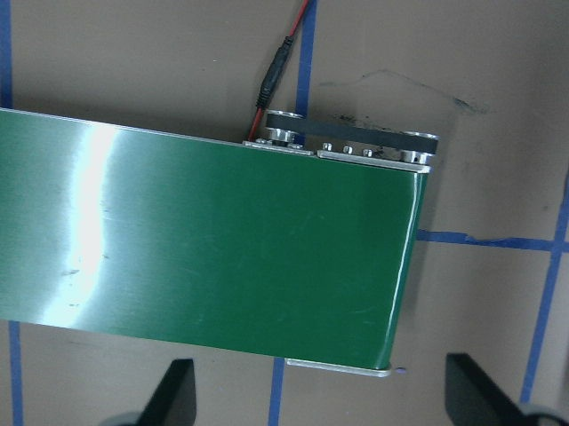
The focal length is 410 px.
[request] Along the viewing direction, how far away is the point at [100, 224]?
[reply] 0.289 meters
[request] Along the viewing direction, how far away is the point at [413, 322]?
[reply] 0.379 meters
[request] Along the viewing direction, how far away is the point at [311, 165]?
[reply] 0.280 meters
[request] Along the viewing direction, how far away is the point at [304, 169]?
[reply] 0.281 meters
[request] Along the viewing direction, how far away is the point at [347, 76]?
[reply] 0.336 meters
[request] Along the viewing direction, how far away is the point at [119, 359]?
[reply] 0.382 meters
